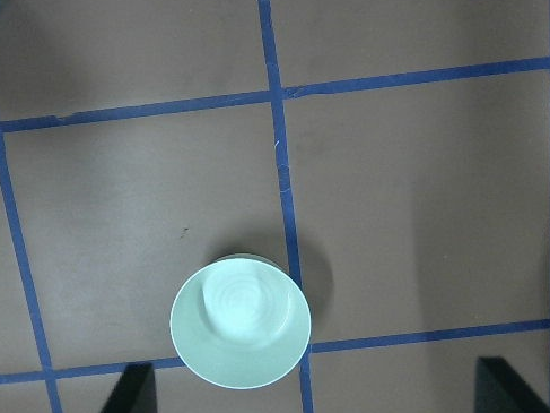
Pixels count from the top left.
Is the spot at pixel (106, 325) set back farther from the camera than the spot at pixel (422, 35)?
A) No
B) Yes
B
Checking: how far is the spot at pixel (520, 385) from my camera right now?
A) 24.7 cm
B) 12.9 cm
B
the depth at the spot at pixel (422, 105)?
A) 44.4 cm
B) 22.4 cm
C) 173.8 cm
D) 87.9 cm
A
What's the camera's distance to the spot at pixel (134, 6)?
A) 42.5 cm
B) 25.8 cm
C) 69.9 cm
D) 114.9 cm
A
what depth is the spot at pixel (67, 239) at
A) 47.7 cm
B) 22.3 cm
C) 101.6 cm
A
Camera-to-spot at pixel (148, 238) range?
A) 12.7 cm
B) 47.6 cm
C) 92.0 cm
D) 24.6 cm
B
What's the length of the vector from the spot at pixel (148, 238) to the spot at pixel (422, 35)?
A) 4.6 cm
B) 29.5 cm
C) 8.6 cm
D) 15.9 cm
B
